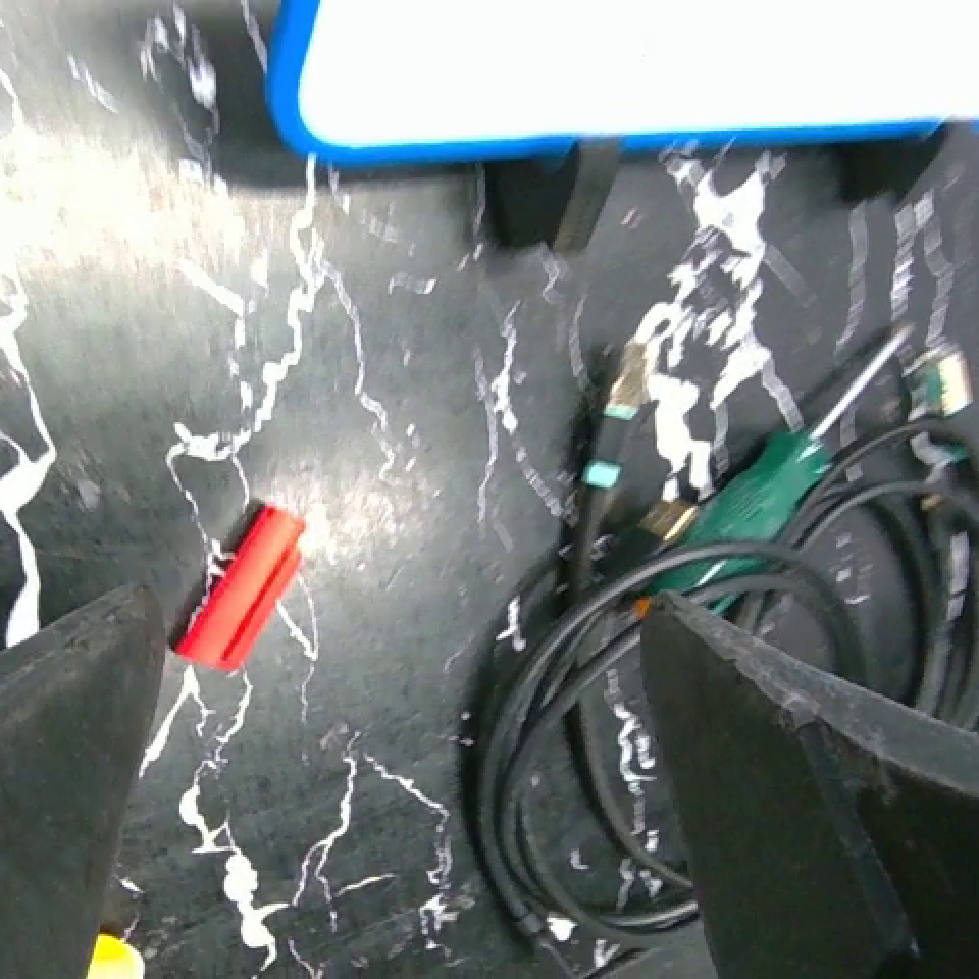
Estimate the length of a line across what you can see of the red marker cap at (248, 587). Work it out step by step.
True size: about 4.1 cm
Edge pixels: (204, 664), (291, 514)
Size in pixels = sqrt((291 - 204)^2 + (664 - 514)^2) = 173 px
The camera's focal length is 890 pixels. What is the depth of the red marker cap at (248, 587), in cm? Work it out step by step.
Distance = focal length * true size / size in pixels = 890 * 4.1 / 173 = 21.1 cm
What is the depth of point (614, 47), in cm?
19.3
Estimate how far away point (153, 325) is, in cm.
19.8
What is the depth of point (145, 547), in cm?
20.4
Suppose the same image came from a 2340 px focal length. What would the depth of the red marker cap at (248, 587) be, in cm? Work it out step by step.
Distance = focal length * true size / size in pixels = 2340 * 4.1 / 173 = 55.5 cm
